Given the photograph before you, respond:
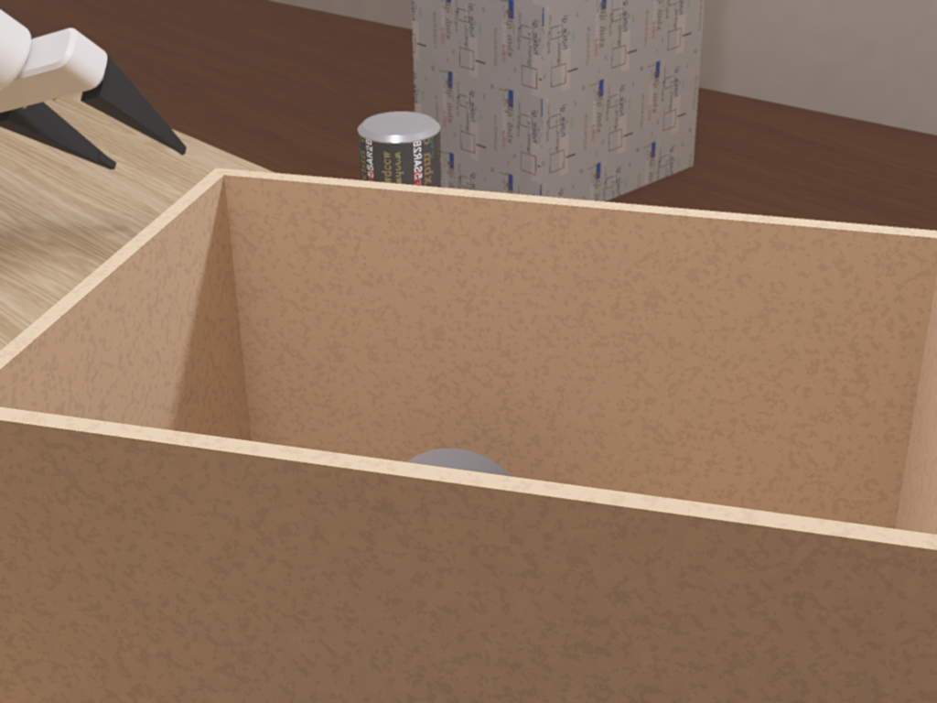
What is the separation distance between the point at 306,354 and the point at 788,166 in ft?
8.64

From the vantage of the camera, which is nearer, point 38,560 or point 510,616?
point 510,616

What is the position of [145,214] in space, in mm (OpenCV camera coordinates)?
(-295, -125, 1258)

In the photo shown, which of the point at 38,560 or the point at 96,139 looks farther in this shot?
the point at 96,139

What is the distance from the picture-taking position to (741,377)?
70.5 centimetres

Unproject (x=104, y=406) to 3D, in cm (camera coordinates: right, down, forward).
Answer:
(-16.7, 2.5, 63.1)

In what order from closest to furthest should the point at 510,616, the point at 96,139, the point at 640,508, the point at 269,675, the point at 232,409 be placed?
the point at 640,508 → the point at 510,616 → the point at 269,675 → the point at 232,409 → the point at 96,139

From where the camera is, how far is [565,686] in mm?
499

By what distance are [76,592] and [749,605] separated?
0.26m

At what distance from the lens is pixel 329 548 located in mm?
498

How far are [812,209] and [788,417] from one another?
238.5 centimetres

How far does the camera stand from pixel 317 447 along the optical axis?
797 millimetres

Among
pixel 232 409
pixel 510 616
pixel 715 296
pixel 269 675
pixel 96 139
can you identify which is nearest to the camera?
pixel 510 616

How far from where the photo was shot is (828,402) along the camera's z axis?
2.294ft

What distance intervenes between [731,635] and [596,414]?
277 mm

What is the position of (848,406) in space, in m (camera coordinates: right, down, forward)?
(0.193, 0.028, 0.697)

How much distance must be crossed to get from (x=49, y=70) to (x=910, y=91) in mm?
2817

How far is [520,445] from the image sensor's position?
76.0 centimetres

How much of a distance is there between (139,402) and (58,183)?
0.73 m

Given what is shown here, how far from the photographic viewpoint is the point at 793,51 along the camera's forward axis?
3549mm

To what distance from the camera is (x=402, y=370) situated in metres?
0.76

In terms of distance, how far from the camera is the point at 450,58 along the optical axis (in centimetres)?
293.9
